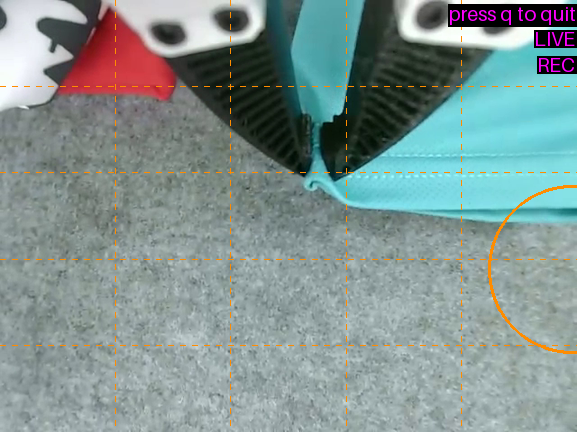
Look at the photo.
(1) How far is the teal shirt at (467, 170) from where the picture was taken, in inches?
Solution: 5.7
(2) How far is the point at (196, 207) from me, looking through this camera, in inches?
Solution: 6.3
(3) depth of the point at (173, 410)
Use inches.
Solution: 6.6
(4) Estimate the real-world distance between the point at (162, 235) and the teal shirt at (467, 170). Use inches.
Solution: 4.6
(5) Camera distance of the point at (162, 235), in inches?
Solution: 6.4
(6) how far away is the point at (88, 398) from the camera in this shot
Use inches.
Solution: 6.7
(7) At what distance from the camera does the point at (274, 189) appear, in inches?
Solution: 6.2
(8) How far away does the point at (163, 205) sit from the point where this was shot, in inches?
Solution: 6.3
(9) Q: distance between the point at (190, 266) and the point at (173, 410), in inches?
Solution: 2.4
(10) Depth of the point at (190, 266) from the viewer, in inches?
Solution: 6.4
